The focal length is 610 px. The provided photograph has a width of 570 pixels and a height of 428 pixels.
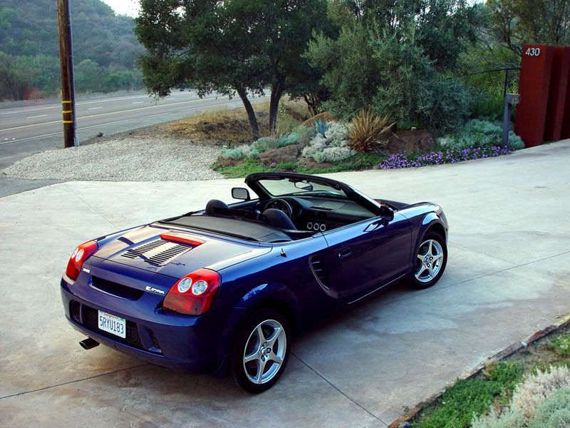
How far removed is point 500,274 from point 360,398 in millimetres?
3073

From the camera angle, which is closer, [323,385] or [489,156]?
[323,385]

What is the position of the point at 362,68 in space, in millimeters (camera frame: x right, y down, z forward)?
(1848, -3465, 14539)

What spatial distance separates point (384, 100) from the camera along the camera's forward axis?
558 inches

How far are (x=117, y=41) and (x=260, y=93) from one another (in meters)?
58.7

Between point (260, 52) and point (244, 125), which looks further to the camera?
point (244, 125)

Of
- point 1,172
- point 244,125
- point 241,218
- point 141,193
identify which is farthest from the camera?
point 244,125

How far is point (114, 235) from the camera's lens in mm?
5035

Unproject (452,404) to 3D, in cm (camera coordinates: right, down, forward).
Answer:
(106, 120, 384)

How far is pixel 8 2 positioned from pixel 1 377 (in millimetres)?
78763

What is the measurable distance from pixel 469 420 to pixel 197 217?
2.73 m

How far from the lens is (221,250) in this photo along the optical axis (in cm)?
440

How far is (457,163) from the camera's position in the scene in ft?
44.5

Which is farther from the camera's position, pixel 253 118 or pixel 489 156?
pixel 253 118

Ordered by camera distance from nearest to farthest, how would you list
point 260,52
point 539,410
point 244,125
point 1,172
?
point 539,410 < point 1,172 < point 260,52 < point 244,125

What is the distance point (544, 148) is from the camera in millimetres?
15211

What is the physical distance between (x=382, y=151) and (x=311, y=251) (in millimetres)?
9658

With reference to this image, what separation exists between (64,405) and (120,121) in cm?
2191

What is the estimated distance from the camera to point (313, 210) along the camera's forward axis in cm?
560

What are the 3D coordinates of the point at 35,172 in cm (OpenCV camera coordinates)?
(-571, -94, 1391)

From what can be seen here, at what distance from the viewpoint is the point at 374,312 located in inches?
224

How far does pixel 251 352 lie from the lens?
421 centimetres

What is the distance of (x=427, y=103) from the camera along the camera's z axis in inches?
544
